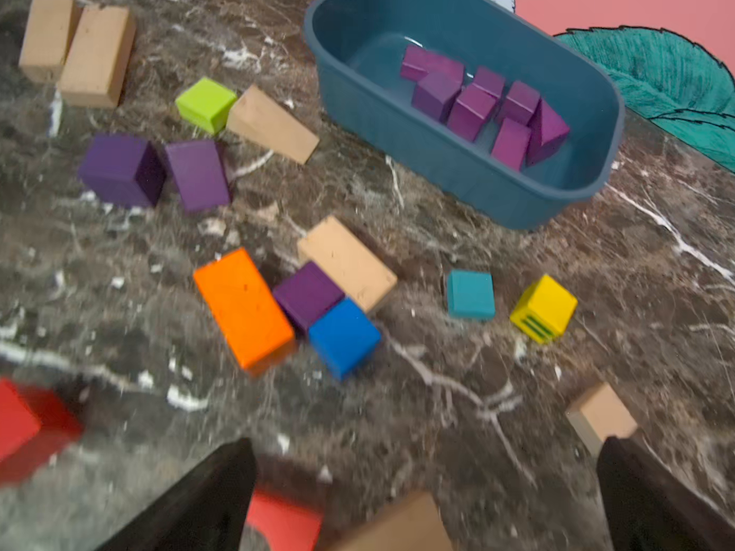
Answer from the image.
**I need the distance between the fingertips and the purple brick at (120,170). In meters, please. Leave out the unit.**
0.233

